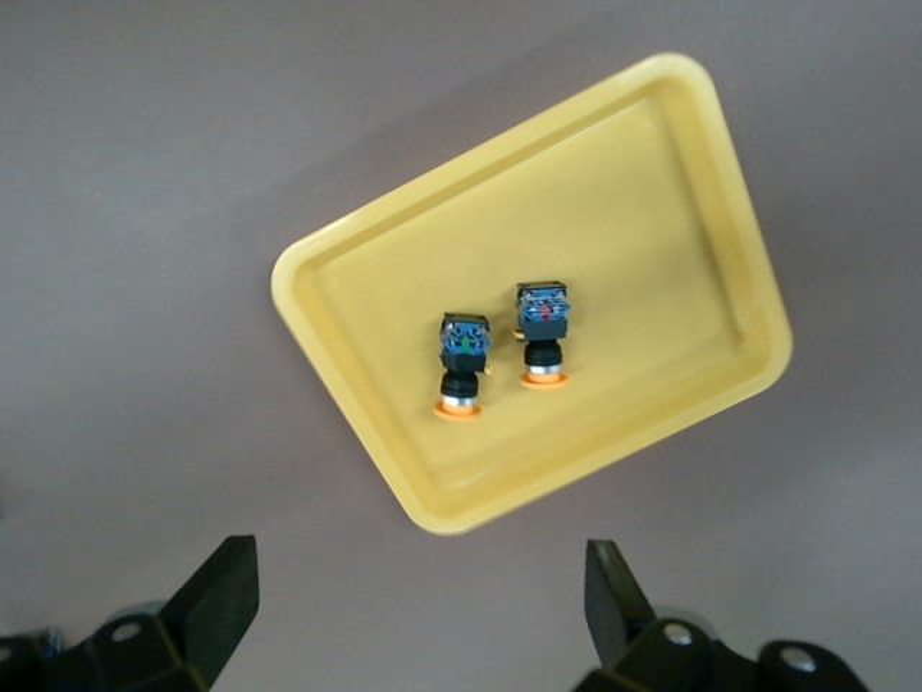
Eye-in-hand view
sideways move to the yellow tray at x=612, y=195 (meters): 0.123 right
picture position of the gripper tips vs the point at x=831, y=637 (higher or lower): higher
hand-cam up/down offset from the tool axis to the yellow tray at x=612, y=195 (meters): 0.143 up
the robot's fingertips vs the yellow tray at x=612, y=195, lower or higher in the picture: lower
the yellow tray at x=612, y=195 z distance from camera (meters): 0.412
